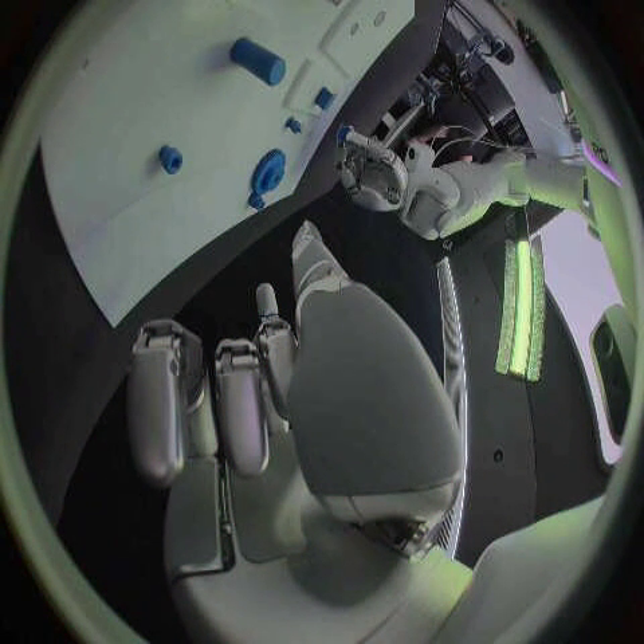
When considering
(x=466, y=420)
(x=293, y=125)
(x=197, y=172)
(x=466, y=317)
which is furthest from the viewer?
(x=466, y=317)

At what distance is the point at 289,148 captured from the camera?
229 mm

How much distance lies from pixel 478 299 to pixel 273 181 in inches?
76.43

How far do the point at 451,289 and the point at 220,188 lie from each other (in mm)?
2209

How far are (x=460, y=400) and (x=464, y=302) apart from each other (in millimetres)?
830

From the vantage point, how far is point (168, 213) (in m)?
0.124

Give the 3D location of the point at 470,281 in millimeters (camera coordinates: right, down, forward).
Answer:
(1621, -348, 1500)

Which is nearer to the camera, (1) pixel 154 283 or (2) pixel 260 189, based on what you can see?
(1) pixel 154 283

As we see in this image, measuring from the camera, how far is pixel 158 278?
16.3 centimetres

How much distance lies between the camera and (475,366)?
1.095 m

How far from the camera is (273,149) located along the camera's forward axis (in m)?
0.199

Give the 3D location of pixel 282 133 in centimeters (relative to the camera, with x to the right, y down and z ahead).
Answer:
(-4.6, -20.0, 18.8)

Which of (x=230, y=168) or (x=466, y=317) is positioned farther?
(x=466, y=317)

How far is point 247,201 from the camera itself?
24.5cm

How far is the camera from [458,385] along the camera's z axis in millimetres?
1146

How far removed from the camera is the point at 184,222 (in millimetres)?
152

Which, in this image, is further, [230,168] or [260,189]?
[260,189]

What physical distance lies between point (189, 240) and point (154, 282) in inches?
2.29

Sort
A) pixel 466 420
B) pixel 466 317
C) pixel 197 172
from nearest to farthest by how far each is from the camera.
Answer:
pixel 197 172, pixel 466 420, pixel 466 317

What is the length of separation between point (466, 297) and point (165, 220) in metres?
2.131

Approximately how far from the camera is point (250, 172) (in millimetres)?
197

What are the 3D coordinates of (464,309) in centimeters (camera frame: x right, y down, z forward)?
(143.7, -10.0, 142.1)

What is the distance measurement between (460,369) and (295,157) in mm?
1618
